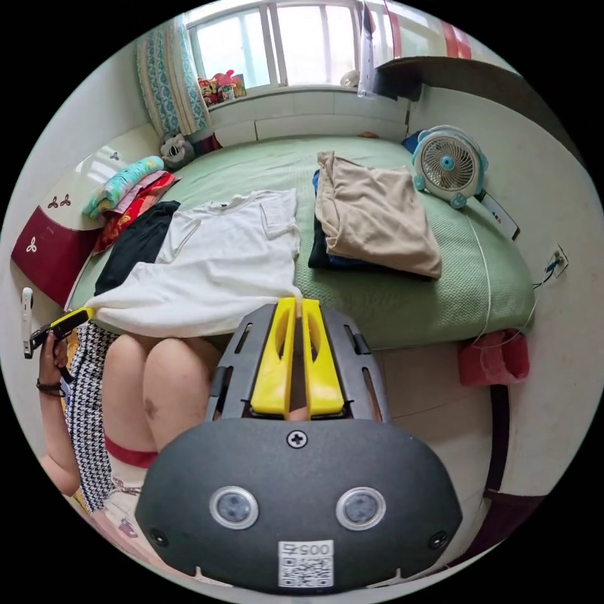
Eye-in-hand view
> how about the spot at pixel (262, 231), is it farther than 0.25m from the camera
yep
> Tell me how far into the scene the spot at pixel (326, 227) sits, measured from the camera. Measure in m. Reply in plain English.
I'd estimate 0.30m.
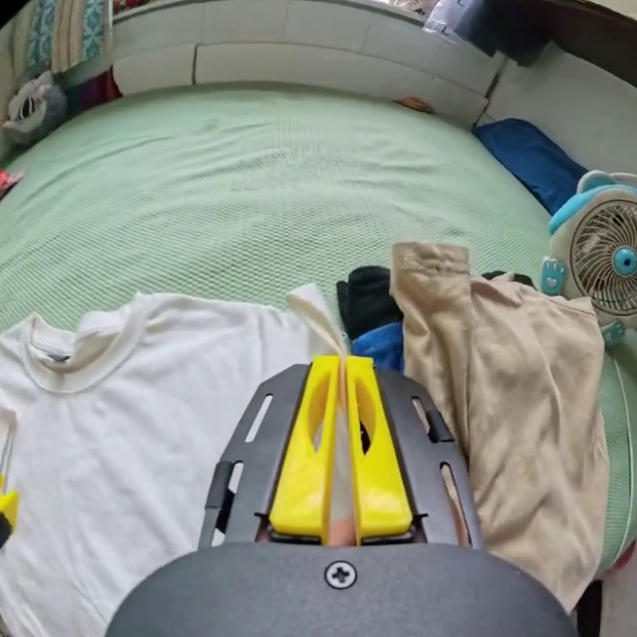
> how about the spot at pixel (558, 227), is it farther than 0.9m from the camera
nope
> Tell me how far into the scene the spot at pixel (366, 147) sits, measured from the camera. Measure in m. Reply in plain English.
I'd estimate 0.63m.
